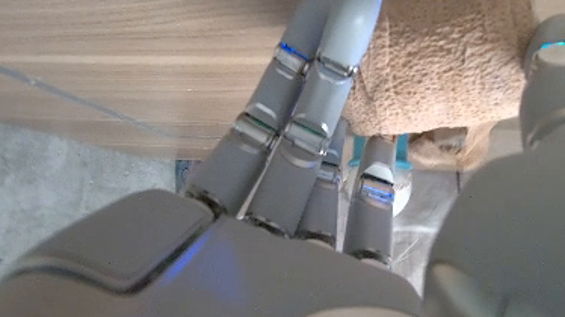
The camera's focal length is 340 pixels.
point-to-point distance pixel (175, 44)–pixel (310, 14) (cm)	13.9
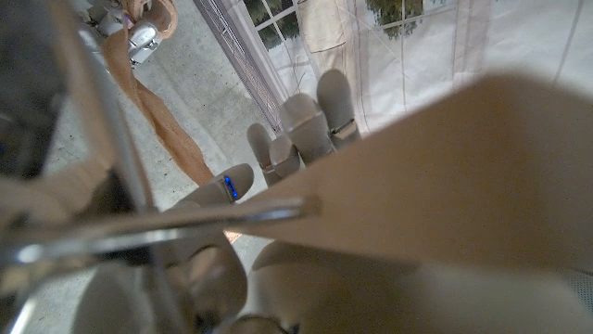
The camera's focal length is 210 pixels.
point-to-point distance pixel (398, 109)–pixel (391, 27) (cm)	14.8
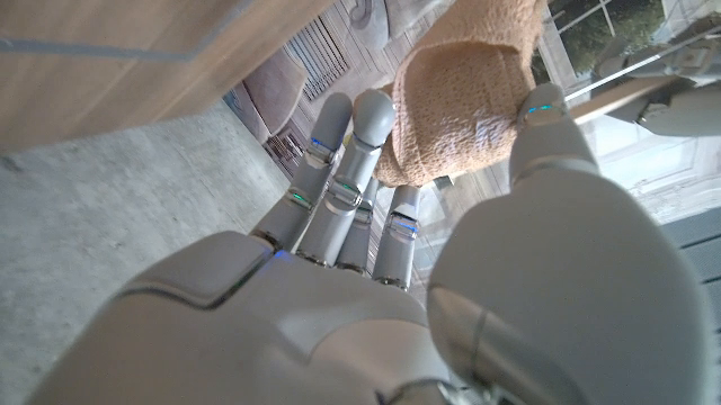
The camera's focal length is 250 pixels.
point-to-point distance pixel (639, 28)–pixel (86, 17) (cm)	85.9
